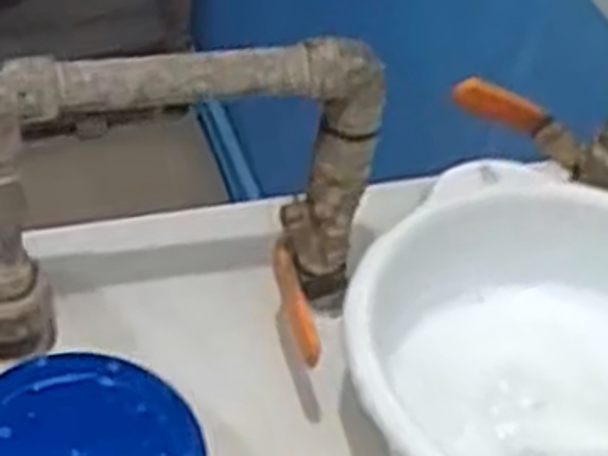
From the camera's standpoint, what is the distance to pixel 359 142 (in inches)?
23.08

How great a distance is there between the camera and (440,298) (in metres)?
0.640

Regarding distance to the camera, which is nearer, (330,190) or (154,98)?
(154,98)

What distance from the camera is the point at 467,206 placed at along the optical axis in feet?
2.075

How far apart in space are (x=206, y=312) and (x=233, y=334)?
19 mm

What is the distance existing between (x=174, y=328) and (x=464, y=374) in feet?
0.514

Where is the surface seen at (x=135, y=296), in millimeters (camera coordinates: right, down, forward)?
(-92, 38, 665)

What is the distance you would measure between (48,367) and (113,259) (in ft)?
0.355

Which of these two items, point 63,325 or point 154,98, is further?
point 63,325

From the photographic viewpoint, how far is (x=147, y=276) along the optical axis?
67.6cm

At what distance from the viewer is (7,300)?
0.591m

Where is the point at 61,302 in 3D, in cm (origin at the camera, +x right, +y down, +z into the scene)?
(-13.2, 4.1, 65.8)

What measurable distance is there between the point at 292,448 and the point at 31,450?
132mm

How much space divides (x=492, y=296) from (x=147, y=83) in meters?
0.224

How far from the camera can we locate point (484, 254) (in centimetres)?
64.1

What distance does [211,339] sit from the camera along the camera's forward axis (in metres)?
0.661

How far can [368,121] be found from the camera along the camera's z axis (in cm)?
57.6

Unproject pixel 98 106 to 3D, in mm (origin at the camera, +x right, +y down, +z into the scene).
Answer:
(-91, -54, 535)

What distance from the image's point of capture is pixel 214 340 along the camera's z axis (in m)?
0.661

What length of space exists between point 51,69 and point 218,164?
55.8 cm

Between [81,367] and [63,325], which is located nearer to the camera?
[81,367]
